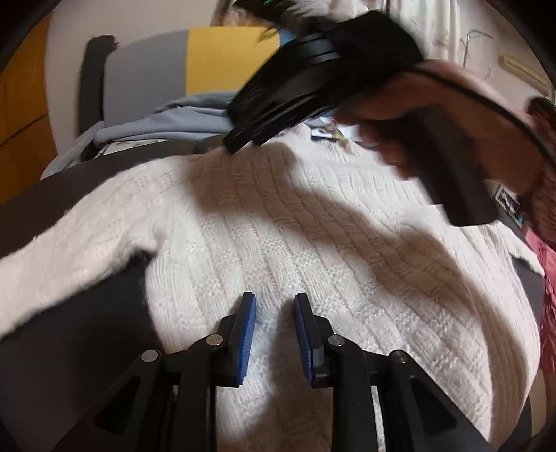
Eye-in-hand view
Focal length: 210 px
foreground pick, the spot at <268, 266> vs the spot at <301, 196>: The spot at <268, 266>
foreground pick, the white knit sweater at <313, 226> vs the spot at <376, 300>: The spot at <376, 300>
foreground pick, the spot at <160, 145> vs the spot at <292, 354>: The spot at <292, 354>
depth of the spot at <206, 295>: 12.2 cm
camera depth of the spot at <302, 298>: 11.3 cm
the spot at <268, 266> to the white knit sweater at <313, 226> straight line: 5.5 cm
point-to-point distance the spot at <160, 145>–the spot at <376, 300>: 38.4 cm
